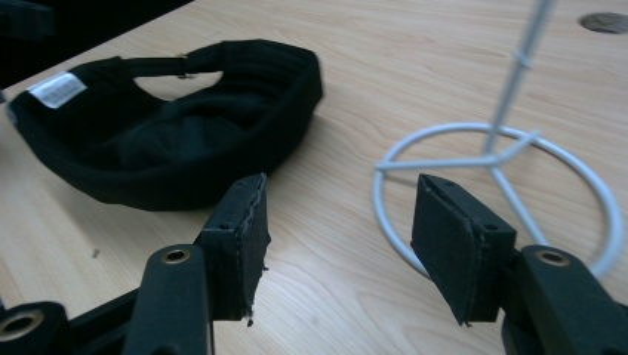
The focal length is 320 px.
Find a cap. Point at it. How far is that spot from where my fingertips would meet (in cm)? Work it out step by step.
Where the fingertips would meet: pixel (338, 196), depth ≈ 11.2 cm
Cap: pixel (178, 126), depth ≈ 24.4 cm
Ahead = object depth − fingertip depth = 24.4 − 11.2 = 13.2 cm
Right of the fingertips ≈ -11.1 cm
Down from the fingertips ≈ -4.5 cm
Total distance = √(ahead² + right² + down²) = √(13.2² + (-11.1)² + (-4.5)²) = 17.8 cm
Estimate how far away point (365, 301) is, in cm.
16.9
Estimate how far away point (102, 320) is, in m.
0.061
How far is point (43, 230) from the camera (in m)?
0.234
